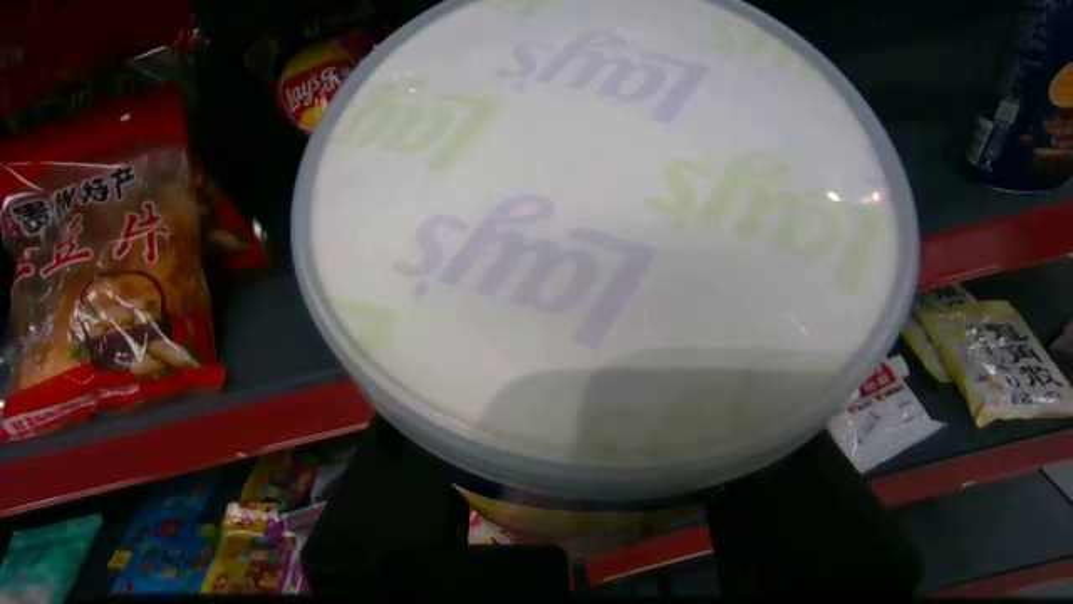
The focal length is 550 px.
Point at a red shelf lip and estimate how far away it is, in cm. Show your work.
Pixel: (289, 420)
Opposite edges: (176, 422), (188, 470)
Size in the image = sqrt((188 - 176)^2 + (470 - 422)^2) = 49 px
True size: about 3.8 cm
Distance from the camera = focal length * true size / size in the image = 550 * 3.8 / 49 = 42.7 cm
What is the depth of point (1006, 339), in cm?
76.2
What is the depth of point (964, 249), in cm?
38.1
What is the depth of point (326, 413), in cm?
39.2
